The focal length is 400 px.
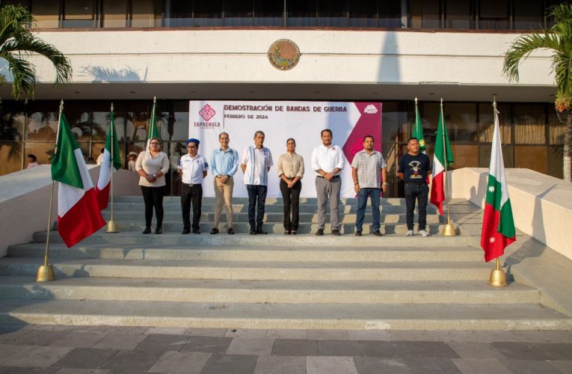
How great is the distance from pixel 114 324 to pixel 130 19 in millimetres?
13068

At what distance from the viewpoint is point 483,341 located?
4273mm

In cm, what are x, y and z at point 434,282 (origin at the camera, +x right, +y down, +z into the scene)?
(214, 137, 575)

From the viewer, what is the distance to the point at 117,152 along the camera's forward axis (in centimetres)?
948

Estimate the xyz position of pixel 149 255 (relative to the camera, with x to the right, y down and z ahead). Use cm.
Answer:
(-222, 111, 651)

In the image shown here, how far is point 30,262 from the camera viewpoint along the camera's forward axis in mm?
6262

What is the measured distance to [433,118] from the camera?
1532cm

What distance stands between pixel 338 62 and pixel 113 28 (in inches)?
295

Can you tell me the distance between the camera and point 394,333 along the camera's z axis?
4488 millimetres

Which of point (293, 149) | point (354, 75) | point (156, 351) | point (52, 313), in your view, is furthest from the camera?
point (354, 75)

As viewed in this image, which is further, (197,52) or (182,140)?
(182,140)

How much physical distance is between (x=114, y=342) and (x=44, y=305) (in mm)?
1569

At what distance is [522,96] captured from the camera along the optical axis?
14297mm

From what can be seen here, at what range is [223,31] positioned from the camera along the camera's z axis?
12.9m

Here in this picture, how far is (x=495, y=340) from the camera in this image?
4301mm

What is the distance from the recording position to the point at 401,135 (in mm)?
15109

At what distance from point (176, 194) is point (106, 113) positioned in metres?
4.30

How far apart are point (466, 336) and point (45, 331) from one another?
4707mm

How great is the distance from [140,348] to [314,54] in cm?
1076

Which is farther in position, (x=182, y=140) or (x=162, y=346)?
(x=182, y=140)

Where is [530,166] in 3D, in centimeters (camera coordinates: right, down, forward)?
(929, -78, 1520)

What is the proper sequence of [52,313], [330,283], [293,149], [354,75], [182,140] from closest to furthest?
1. [52,313]
2. [330,283]
3. [293,149]
4. [354,75]
5. [182,140]

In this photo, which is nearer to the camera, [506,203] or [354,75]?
[506,203]
